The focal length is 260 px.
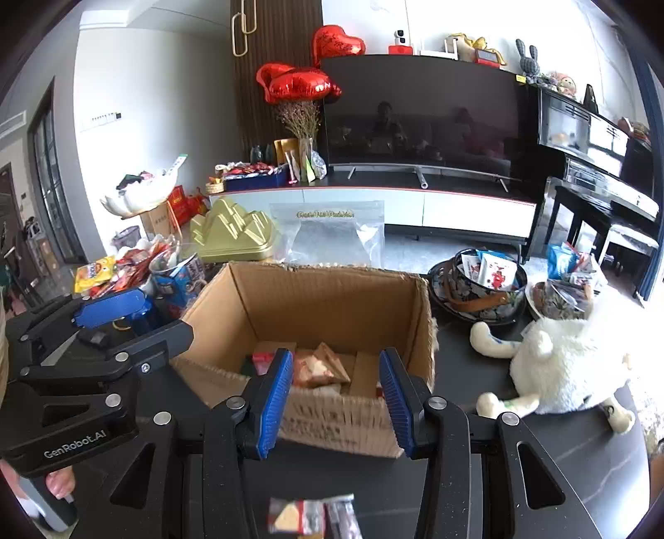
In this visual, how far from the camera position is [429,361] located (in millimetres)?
171

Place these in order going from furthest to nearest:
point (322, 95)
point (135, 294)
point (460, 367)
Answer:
point (322, 95), point (460, 367), point (135, 294)

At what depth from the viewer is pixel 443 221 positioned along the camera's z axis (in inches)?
48.96

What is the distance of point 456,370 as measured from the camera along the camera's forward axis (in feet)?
1.066

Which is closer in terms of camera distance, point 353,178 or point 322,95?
point 322,95

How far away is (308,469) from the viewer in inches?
9.14

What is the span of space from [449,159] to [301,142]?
35.16 inches

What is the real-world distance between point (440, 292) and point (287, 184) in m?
1.180

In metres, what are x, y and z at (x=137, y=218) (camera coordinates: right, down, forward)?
(-1.821, -0.619, 1.767)

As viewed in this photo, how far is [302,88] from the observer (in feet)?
3.238

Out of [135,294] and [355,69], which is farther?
[355,69]

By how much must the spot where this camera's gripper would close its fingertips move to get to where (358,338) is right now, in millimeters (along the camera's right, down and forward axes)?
(29, 33, 200)

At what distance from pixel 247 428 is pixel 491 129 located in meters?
1.712

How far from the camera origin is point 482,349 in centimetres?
33.2

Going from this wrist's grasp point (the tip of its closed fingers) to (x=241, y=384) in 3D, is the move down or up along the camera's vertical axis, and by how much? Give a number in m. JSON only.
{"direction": "down", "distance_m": 0.039}

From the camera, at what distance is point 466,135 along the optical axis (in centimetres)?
117.5

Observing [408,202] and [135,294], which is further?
[408,202]

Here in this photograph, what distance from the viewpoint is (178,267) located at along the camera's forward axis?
0.345 meters

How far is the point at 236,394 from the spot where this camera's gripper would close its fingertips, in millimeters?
121

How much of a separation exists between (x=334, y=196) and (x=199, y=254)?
973 millimetres

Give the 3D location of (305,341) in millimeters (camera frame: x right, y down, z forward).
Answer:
(-44, 81, 359)

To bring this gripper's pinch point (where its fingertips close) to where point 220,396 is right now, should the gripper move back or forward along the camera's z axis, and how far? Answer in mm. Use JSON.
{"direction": "forward", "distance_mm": 83}

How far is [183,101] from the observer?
190.9 cm

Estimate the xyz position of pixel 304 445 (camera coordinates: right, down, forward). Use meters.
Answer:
(-0.037, 0.189, 0.258)

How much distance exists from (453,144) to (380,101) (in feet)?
1.631

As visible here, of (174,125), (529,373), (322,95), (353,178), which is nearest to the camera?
(529,373)

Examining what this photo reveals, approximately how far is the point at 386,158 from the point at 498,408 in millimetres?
1476
